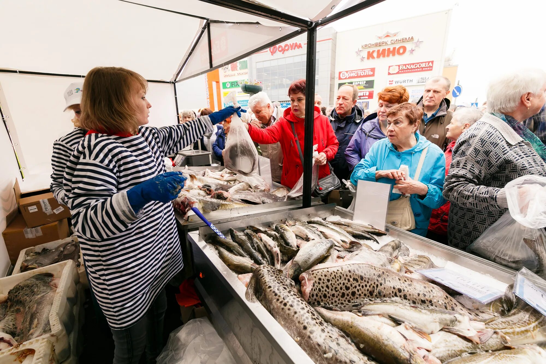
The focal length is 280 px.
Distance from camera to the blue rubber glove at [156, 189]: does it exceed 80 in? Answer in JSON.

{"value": false}

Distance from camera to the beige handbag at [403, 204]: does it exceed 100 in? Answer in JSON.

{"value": false}

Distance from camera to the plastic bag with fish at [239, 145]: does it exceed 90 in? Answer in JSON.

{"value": false}

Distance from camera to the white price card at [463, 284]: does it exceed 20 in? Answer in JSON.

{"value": true}

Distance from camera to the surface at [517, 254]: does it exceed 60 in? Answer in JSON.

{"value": false}

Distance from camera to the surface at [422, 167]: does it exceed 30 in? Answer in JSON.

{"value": true}

